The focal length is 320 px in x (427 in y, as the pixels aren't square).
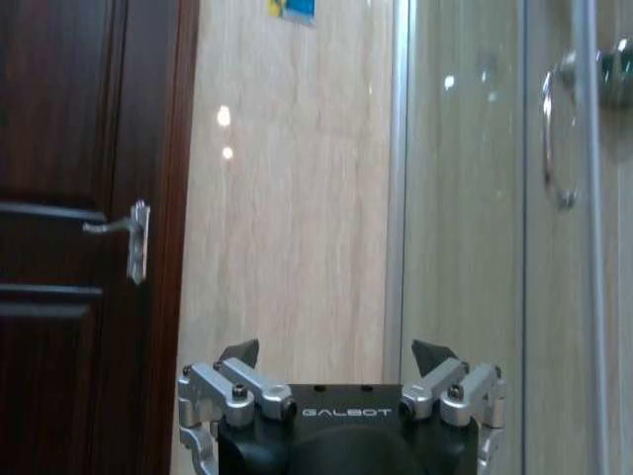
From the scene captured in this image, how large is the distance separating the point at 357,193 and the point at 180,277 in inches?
18.38

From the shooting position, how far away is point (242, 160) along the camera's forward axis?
2.606 ft

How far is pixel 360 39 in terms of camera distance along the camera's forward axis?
89.9 cm

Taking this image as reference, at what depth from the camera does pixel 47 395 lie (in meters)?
0.725

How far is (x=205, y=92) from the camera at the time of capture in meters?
0.784

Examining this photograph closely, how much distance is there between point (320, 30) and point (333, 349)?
64.2 centimetres

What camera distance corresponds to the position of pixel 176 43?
2.504 feet

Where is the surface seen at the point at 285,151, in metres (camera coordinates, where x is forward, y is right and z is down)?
(0.823, -0.088, -0.171)

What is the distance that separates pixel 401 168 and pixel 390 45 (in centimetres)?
28.1

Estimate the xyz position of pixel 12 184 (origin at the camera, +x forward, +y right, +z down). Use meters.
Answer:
(0.728, -0.700, -0.095)

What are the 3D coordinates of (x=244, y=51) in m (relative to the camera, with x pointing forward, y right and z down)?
(0.815, -0.190, -0.360)

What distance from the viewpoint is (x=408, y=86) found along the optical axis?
0.882m

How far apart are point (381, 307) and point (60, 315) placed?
77.5 cm

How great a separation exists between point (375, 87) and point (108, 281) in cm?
78.6

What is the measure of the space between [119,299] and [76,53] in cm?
45.8

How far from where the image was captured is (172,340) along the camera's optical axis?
0.712 metres

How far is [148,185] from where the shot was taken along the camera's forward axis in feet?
2.613

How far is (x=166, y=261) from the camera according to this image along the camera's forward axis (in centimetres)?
71.8
